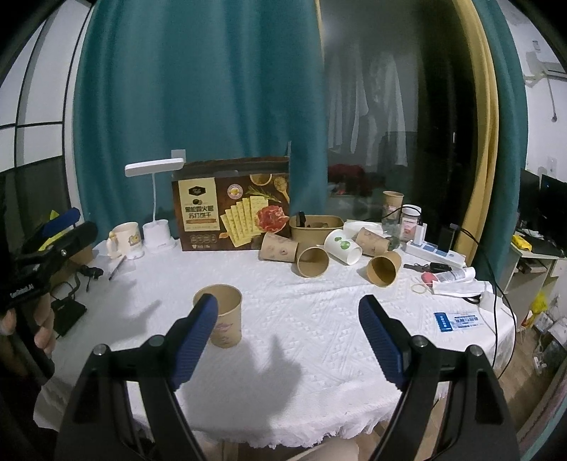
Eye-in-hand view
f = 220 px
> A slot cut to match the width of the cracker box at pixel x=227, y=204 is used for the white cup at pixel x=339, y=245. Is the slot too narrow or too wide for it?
Too wide.
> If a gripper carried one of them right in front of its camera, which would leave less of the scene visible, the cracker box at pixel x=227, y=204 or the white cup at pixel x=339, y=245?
The cracker box.
